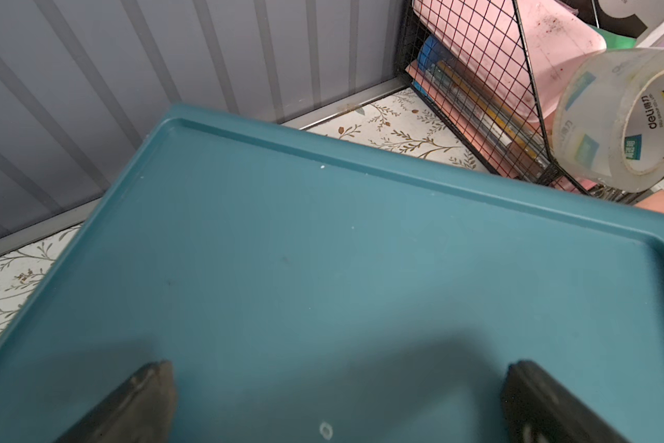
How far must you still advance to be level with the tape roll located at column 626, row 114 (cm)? 19.2cm
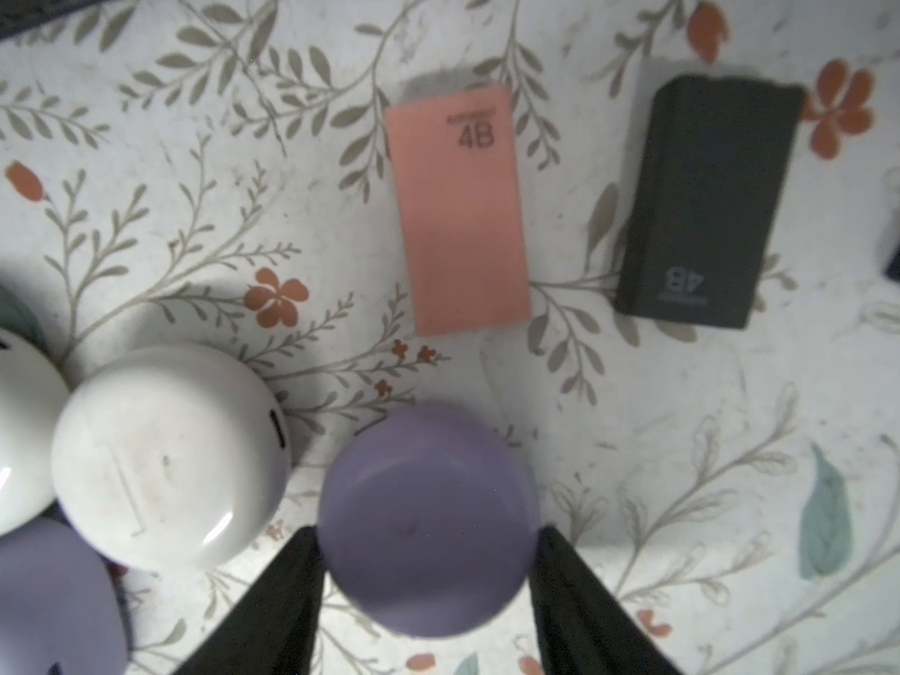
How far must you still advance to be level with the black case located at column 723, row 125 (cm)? 2.0cm
